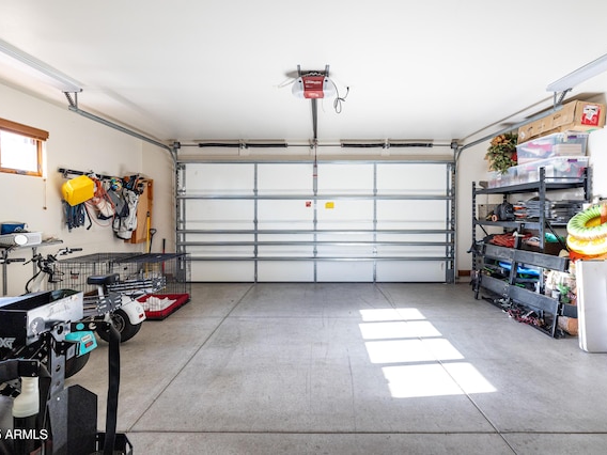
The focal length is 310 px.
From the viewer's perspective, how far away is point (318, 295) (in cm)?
515

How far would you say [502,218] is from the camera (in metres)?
4.47

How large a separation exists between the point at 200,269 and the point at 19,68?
3.97 meters

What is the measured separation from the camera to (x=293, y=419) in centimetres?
197

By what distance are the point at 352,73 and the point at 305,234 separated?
3443mm

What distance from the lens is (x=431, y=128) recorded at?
17.0ft

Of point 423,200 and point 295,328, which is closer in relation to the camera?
point 295,328

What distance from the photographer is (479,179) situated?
5.88 metres

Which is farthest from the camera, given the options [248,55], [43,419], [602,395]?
[248,55]

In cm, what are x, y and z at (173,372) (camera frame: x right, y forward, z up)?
(-108, 262, -121)

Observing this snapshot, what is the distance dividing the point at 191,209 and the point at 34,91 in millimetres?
2882

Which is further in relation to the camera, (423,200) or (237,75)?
(423,200)

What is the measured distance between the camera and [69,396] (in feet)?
3.80

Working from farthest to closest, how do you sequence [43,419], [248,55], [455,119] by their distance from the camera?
[455,119], [248,55], [43,419]

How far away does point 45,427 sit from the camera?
41.2 inches

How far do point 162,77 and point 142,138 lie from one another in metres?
2.18

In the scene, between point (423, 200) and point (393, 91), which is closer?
point (393, 91)

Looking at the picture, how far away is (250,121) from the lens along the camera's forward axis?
490 cm

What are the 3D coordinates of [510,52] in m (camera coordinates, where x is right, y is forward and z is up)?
(1.87, 2.73, 1.58)

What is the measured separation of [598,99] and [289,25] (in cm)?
390

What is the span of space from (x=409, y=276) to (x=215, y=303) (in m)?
3.70

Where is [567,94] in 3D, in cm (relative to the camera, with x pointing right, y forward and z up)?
(323, 366, 162)

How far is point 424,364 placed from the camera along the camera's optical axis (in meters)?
2.66
